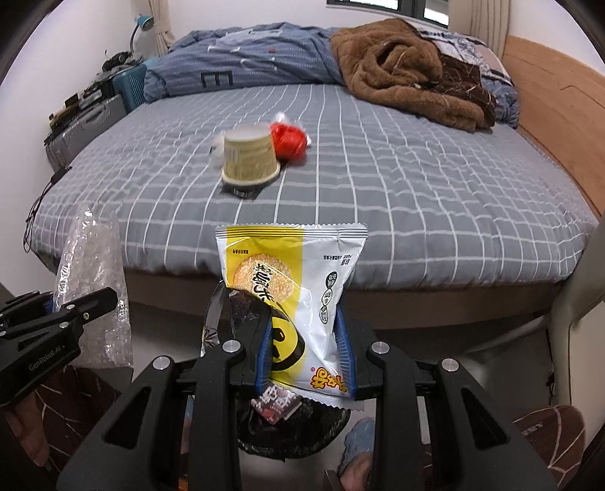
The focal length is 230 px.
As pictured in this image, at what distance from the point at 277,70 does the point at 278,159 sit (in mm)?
733

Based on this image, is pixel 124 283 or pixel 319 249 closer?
pixel 319 249

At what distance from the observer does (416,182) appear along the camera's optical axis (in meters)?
0.343

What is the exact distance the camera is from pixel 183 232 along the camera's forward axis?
278 mm

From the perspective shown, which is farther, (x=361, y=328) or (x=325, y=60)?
(x=325, y=60)

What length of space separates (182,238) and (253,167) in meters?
0.132

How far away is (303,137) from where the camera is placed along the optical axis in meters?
0.338

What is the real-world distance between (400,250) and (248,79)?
37.66 inches

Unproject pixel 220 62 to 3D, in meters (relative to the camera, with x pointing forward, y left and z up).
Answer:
(0.723, 0.384, 0.798)

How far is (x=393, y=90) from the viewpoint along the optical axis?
1.988 feet

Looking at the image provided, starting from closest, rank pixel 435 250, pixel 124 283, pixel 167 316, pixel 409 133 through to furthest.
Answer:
pixel 124 283 → pixel 435 250 → pixel 409 133 → pixel 167 316

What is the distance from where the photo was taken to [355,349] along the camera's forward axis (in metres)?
0.076

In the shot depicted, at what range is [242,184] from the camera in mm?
296

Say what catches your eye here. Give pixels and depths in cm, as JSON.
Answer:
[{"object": "dark wrapper", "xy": [278, 402], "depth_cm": 48.2}, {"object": "red bag", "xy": [289, 142], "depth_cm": 32.2}, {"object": "blue duvet", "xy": [242, 68], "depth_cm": 74.8}, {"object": "brown blanket", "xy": [401, 83], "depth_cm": 62.2}, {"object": "grey checked bed", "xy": [416, 181], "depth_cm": 34.6}]

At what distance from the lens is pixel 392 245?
0.274 m

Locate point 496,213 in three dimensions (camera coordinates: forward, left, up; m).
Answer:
(0.298, -0.318, 0.054)

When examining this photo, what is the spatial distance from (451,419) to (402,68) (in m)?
0.941

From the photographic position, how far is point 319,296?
0.112 metres
